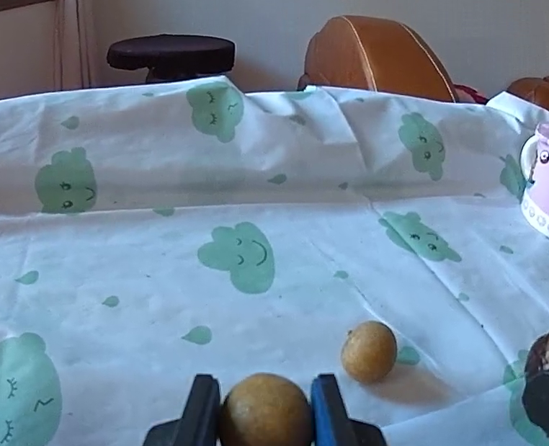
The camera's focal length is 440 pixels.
how far is the surface at (532,39) from the surface at (88,274) in real life
Answer: Estimated: 9.2ft.
how far is the surface at (416,2) from the surface at (212,4) in real life
Answer: Estimated: 3.6ft.
how far is the surface at (466,33) from the surface at (466,37) in real life
Answer: Estimated: 0.1ft.
the depth at the surface at (466,33)?
Answer: 7.2ft from the camera.
Depth reading at the surface at (532,39)?
Answer: Somewhere near 7.1ft.
